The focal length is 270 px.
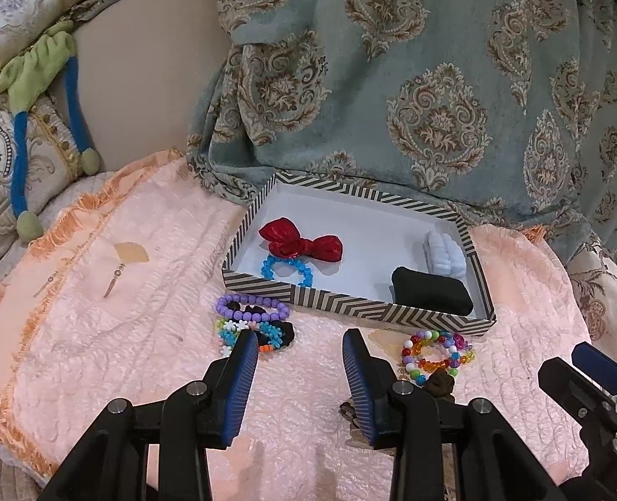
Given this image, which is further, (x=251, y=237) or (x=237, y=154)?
(x=237, y=154)

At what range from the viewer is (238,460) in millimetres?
164

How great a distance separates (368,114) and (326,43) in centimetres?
15.7

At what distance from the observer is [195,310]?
0.265 meters

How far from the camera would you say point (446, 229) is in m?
0.426

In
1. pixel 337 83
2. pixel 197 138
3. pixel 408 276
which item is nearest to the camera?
pixel 408 276

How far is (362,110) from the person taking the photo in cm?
43.3

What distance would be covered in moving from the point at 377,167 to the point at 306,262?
232mm

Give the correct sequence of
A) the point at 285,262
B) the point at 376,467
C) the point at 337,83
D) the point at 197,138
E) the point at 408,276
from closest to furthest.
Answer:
the point at 376,467 → the point at 408,276 → the point at 285,262 → the point at 337,83 → the point at 197,138

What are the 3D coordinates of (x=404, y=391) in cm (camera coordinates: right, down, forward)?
(3.0, 4.3, 7.2)

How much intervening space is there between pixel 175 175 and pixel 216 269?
0.266 meters

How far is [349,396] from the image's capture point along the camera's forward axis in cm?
22.1

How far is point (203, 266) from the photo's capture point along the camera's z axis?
0.306 meters

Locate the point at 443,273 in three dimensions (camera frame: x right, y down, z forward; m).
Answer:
(0.178, 0.028, 0.328)

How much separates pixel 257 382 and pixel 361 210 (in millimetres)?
314

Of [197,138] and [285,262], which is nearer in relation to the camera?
[285,262]

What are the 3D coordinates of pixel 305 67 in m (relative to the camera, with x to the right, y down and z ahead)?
(-0.003, -0.342, 0.425)

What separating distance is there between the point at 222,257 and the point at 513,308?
428 millimetres

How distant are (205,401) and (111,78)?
2.475ft

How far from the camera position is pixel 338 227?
40.1cm

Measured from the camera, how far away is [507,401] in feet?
0.690

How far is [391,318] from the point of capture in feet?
0.924
